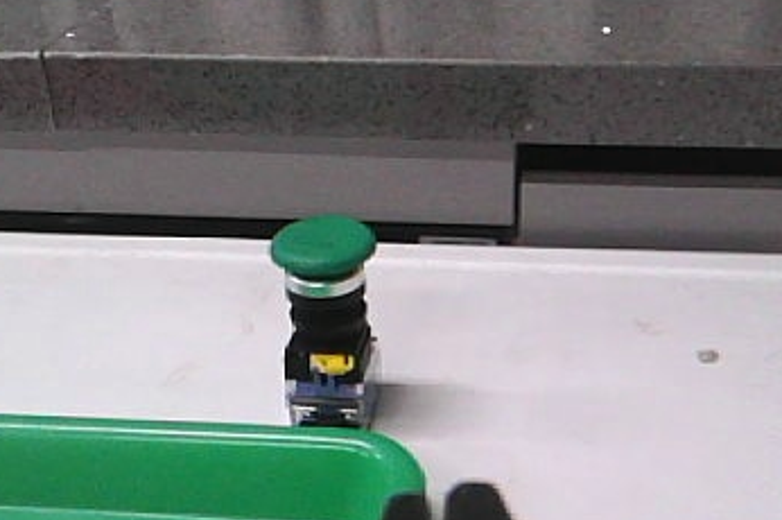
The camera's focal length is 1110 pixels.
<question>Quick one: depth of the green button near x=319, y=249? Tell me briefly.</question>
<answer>Roughly 39.0 centimetres.</answer>
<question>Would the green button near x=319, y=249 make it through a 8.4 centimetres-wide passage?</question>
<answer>Yes</answer>
